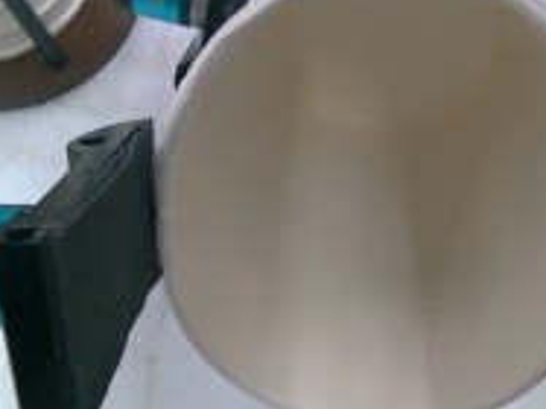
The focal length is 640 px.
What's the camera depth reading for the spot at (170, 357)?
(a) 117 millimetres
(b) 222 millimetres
b
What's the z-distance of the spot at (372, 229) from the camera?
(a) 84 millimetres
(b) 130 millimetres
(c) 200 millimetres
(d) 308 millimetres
b
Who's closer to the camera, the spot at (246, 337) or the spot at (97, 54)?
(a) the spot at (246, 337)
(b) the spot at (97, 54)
a
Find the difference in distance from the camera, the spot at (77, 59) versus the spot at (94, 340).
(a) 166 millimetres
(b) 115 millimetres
a
